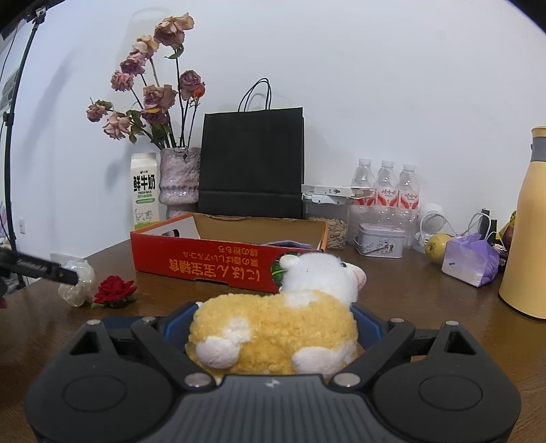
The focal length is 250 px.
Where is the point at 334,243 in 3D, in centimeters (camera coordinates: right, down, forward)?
(14.4, -0.5, 58.7)

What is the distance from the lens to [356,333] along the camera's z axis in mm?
114

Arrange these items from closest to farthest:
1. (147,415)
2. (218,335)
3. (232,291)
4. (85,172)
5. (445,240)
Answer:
1. (147,415)
2. (218,335)
3. (232,291)
4. (445,240)
5. (85,172)

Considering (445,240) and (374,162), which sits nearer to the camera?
(445,240)

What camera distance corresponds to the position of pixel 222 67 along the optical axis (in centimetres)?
61.0

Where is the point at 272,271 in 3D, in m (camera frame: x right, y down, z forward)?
(-0.002, 0.035, 0.351)

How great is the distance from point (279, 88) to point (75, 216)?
95.5 cm

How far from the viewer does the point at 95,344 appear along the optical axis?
0.07m

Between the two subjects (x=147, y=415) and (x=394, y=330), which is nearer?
(x=147, y=415)

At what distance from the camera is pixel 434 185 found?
0.60 m

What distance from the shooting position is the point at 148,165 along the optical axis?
573 mm

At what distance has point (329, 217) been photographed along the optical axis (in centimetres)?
58.2

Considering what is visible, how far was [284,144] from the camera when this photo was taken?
0.54 metres

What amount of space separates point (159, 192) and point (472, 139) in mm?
911

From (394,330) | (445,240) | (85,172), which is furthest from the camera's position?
(85,172)

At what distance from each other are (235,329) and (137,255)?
0.37 meters

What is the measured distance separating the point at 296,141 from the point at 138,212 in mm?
429

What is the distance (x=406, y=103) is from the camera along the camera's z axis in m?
0.55

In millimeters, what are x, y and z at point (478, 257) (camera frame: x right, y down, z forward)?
(388, 23, 364)

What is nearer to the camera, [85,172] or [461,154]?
[461,154]

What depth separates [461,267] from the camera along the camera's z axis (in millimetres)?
395

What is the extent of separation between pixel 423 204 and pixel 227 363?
2.197 ft

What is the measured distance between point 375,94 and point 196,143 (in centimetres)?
53.8
